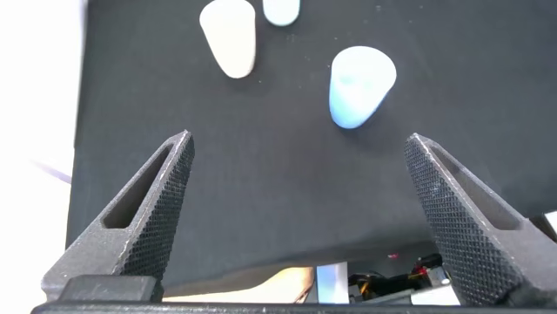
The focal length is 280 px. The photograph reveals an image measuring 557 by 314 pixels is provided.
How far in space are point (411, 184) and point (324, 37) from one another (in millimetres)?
293

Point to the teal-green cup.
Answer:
(280,10)

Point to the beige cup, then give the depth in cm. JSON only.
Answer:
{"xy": [230, 37], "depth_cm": 39.9}

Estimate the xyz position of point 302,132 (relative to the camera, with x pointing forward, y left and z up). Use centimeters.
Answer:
(42.9, -4.5, 3.6)

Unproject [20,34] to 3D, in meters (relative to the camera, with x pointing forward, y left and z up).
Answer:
(0.405, 0.367, 0.176)

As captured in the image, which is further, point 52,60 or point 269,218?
point 52,60

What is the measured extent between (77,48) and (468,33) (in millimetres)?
711

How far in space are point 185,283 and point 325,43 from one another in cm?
43.6

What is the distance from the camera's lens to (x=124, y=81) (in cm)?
48.7

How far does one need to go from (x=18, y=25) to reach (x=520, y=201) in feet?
2.419

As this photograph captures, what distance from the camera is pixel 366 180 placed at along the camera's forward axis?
0.392m

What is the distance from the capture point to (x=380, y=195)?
38.2cm

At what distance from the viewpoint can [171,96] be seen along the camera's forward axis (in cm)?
46.9

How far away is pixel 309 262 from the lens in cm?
37.6

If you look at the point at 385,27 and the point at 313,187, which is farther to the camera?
the point at 385,27

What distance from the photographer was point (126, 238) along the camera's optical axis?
0.078 meters

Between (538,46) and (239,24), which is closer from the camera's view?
(239,24)

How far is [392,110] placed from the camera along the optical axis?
431 mm

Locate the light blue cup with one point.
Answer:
[360,85]

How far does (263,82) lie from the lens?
1.542 feet
